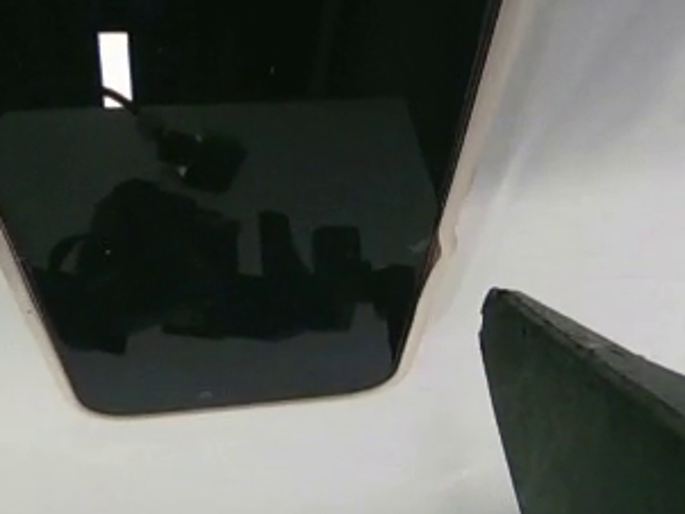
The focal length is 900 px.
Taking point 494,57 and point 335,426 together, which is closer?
point 494,57

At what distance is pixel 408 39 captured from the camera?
11.5cm

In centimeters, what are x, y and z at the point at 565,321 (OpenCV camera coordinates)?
(3.1, 0.9, 13.1)

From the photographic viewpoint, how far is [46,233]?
13.8 centimetres

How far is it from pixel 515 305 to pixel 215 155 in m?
0.050

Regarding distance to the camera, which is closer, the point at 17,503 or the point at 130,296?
the point at 130,296

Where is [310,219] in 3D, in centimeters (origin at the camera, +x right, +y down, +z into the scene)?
(-0.5, -0.6, 14.5)

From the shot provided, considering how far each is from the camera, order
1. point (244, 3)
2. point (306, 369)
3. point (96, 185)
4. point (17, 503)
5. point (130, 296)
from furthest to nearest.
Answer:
1. point (17, 503)
2. point (306, 369)
3. point (130, 296)
4. point (96, 185)
5. point (244, 3)

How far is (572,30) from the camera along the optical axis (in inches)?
5.16

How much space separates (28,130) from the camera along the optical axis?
0.118 metres

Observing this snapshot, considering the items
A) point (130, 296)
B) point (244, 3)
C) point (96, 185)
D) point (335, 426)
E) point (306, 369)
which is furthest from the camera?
point (335, 426)

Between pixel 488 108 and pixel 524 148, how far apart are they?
0.96 inches

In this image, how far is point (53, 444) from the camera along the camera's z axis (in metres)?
0.241

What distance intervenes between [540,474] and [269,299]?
5.9 centimetres

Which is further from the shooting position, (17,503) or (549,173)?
(17,503)

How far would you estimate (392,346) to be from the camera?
188 mm

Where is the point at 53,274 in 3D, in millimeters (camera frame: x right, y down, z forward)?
(-49, 3, 148)

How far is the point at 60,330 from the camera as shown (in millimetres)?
165

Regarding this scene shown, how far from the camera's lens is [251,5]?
0.105 m

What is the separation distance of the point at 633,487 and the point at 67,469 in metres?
0.197

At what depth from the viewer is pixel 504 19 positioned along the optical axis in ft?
0.379

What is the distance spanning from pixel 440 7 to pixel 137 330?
9.0cm

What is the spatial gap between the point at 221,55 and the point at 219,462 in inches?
7.13
